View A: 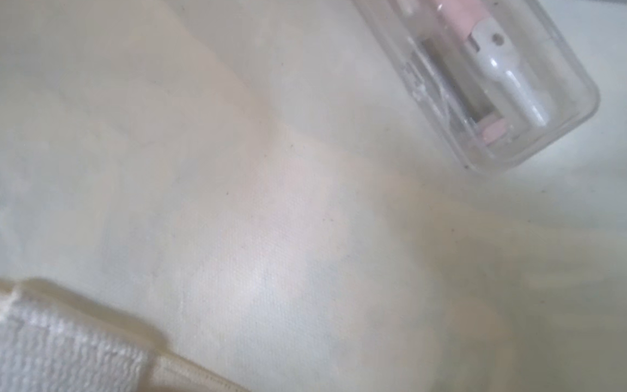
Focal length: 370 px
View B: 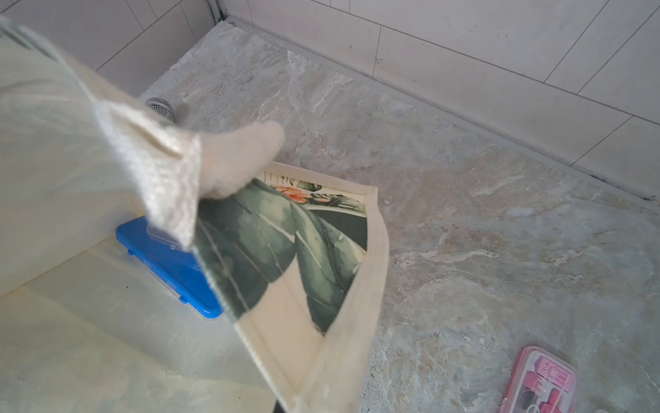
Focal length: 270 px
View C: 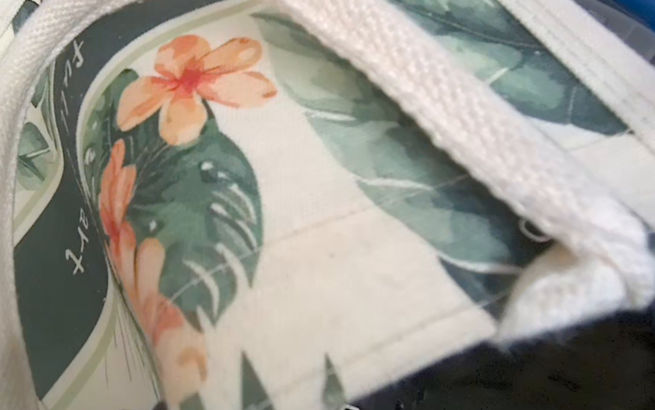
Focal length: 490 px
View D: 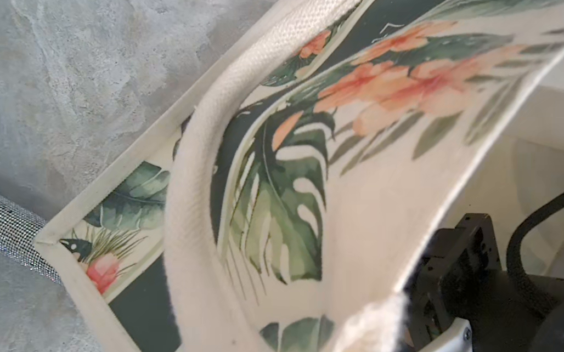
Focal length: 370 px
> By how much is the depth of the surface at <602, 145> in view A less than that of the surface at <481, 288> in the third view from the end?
0.210 m
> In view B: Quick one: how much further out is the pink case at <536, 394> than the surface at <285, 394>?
0.230 m
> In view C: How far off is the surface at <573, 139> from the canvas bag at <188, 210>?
0.069 m
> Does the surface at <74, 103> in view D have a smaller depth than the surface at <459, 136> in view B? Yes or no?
yes
